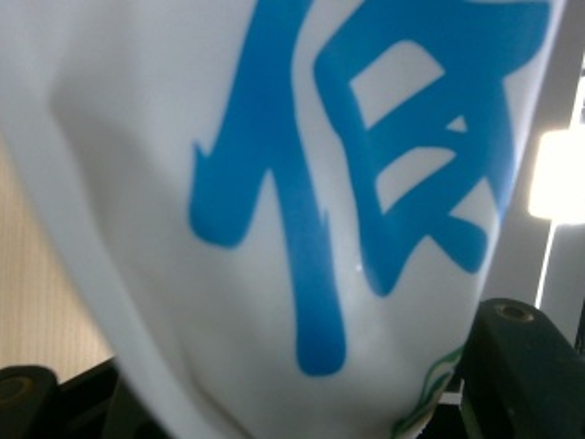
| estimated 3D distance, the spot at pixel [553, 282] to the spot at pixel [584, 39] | 104 centimetres |
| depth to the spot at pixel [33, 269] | 21 centimetres |
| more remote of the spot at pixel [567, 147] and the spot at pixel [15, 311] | The spot at pixel [567, 147] |
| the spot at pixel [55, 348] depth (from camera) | 23 centimetres |
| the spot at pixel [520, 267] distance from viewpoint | 180 centimetres |
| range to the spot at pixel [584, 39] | 162 centimetres |
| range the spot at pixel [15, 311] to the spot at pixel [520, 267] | 199 centimetres |
